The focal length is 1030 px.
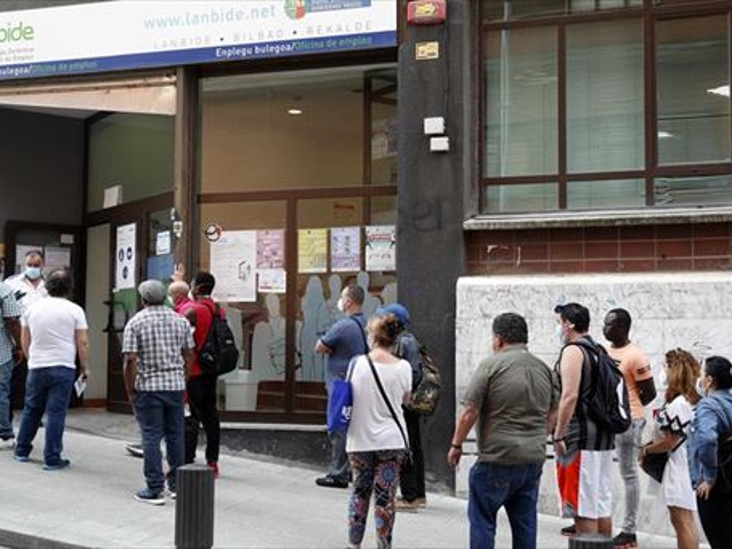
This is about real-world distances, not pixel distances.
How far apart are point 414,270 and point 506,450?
3.83 metres

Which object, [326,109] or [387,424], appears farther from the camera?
[326,109]

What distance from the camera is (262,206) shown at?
442 inches

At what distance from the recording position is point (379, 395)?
265 inches

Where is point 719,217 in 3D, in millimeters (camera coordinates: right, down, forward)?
(3122, -503, 8966)

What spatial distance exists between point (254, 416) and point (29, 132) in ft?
18.0

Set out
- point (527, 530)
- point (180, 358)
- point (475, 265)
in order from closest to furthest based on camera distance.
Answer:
point (527, 530) → point (180, 358) → point (475, 265)

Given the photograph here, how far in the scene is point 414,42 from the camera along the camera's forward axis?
10.0 meters

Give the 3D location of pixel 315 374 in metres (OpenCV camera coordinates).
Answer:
(-0.53, 1.06, 10.83)

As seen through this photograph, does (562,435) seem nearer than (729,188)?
Yes

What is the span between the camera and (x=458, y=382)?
9.48m

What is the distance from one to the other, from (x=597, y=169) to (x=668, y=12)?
1.59m

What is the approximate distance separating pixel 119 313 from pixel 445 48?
565 cm

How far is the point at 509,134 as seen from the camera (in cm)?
1003

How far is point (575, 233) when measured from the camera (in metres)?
9.45

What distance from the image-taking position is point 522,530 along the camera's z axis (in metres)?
6.50

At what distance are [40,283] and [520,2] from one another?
224 inches

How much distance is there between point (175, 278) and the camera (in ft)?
32.8

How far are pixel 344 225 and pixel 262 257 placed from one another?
0.99 metres

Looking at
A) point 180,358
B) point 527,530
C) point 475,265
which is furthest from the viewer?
point 475,265

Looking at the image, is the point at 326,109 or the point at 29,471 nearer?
the point at 29,471

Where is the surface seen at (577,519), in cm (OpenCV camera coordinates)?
(147, 170, 710)

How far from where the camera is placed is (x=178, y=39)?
11002mm
